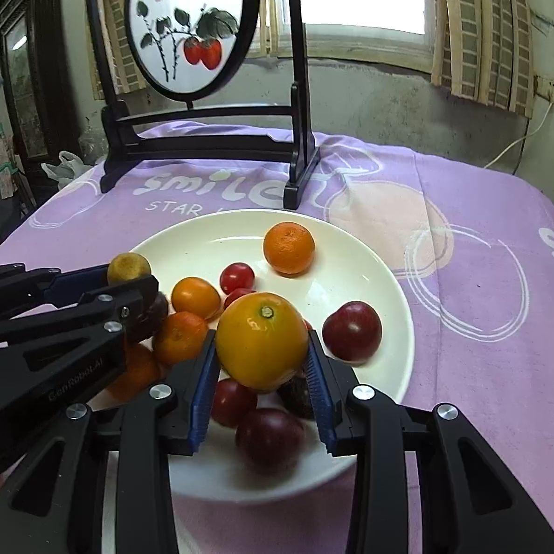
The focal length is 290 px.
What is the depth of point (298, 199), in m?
0.35
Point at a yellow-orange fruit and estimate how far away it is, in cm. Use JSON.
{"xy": [261, 342], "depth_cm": 9.5}
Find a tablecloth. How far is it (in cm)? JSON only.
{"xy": [494, 367], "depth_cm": 16.4}
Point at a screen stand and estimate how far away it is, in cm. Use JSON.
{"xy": [299, 144], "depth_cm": 34.0}
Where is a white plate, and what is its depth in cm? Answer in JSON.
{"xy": [396, 321], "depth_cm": 18.9}
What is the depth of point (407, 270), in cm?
24.5
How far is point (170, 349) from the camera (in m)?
0.18
